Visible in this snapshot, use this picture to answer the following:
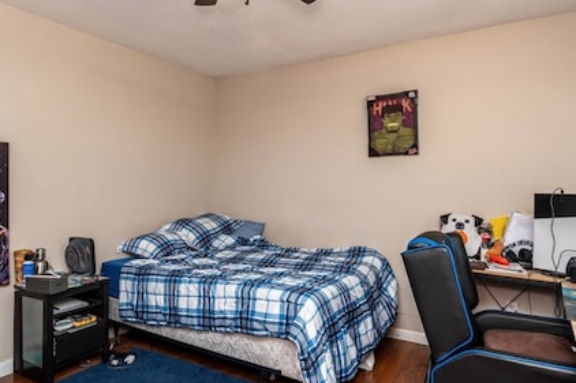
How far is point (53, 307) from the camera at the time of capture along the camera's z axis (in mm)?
2592

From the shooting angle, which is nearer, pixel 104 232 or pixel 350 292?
pixel 350 292

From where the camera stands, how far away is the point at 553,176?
294cm

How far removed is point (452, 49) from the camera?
129 inches

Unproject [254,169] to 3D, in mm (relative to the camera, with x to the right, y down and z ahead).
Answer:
(-389, -256, 4364)

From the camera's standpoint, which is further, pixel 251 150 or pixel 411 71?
pixel 251 150

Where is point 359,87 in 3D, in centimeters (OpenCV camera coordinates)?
(70, -102, 370)

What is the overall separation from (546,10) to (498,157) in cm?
112

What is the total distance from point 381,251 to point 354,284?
1008mm

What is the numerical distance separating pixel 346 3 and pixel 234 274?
2130mm

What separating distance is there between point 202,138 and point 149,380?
8.87 ft

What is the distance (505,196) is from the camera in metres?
3.11

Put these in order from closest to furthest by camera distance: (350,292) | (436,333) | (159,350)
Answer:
(436,333) < (350,292) < (159,350)

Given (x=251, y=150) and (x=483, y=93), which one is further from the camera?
(x=251, y=150)

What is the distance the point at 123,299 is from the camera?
9.90 feet

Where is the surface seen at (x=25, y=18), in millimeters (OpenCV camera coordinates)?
(-1975, -1304, 2786)

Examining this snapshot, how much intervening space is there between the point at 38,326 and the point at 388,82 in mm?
3431

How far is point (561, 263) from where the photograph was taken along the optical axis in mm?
2626

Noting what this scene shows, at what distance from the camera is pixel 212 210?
463 cm

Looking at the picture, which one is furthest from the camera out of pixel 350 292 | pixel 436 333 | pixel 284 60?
pixel 284 60

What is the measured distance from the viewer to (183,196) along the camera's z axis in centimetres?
423

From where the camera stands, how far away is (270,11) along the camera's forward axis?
2798 millimetres

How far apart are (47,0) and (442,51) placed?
10.3ft
